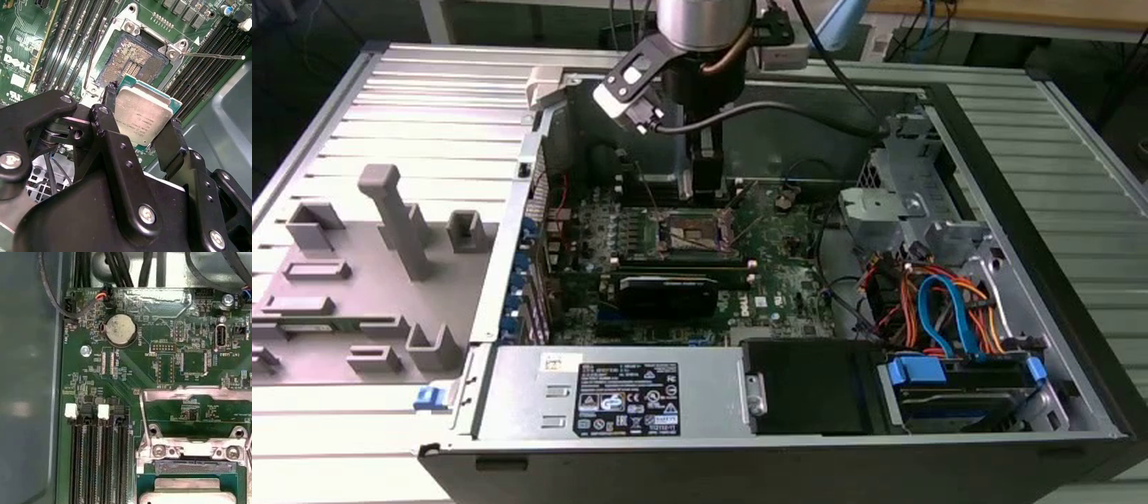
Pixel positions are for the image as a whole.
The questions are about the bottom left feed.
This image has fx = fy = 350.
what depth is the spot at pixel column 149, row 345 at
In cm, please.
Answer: 23.4
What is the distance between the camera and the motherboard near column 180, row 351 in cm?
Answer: 23.1
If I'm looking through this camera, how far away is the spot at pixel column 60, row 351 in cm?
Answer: 24.1
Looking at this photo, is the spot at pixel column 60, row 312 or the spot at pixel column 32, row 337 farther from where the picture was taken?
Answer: spot at pixel column 60, row 312
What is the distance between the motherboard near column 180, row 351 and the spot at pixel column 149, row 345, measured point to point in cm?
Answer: 2.1
